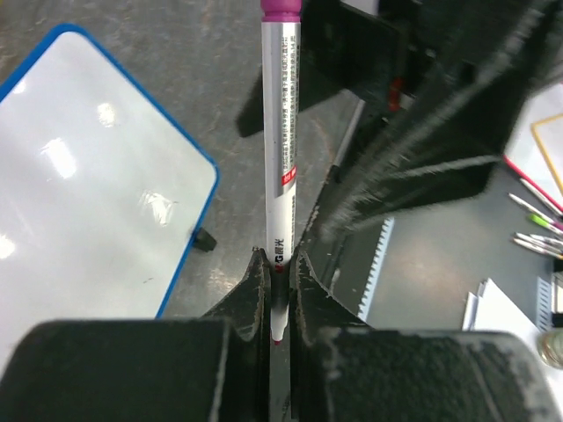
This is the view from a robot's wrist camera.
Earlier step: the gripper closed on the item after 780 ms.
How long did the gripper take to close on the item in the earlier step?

780 ms

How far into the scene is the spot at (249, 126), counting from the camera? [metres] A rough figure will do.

~0.20 m

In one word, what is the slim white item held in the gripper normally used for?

Writing

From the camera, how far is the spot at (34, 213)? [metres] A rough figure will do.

~0.25 m

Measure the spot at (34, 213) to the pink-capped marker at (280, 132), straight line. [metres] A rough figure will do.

~0.24 m

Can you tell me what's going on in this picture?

A black gripper holds a slim white marker with a purple-pink end upright above a grey surface, with a blue-edged white board on the left and several pens on the right.

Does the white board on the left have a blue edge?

Yes, it does.

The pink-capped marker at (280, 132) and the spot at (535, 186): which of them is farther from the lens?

the spot at (535, 186)

